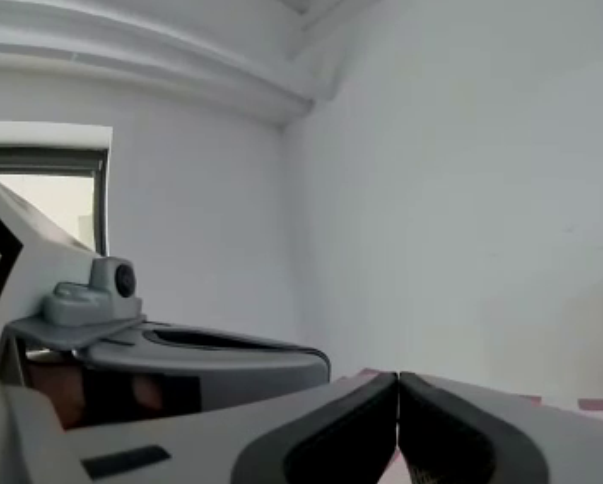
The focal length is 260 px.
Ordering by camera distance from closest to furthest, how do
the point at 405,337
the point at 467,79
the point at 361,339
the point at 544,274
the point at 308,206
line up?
the point at 544,274, the point at 467,79, the point at 405,337, the point at 361,339, the point at 308,206

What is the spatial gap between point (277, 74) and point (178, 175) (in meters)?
0.716

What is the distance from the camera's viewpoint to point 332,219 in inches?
57.20

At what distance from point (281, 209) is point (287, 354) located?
164.3 cm

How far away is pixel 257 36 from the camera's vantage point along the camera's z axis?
159.0 centimetres

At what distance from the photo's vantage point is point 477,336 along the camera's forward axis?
857 mm

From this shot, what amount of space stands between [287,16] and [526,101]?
1.937 m

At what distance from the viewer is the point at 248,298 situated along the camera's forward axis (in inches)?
60.37

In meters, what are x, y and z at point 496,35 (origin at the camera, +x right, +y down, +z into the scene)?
(0.722, -0.897, 0.693)

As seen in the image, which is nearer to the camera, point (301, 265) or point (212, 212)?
point (212, 212)

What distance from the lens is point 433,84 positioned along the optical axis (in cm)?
93.9

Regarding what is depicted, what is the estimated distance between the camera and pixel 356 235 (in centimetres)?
132.6

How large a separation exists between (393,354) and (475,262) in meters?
0.646

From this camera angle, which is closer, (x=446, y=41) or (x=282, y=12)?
(x=446, y=41)

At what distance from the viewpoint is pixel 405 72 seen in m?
1.040

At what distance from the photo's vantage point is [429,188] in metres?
0.995

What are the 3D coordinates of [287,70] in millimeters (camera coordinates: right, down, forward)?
(-126, -915, 1309)

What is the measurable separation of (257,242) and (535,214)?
4.734 feet

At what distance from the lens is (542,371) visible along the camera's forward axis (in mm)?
642

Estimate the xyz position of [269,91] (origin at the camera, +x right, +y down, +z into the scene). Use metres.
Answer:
(-0.224, -0.835, 1.404)

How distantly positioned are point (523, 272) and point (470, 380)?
54.8 centimetres

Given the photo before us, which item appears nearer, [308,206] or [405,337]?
[405,337]

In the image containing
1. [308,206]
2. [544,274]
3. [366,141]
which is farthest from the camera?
[308,206]
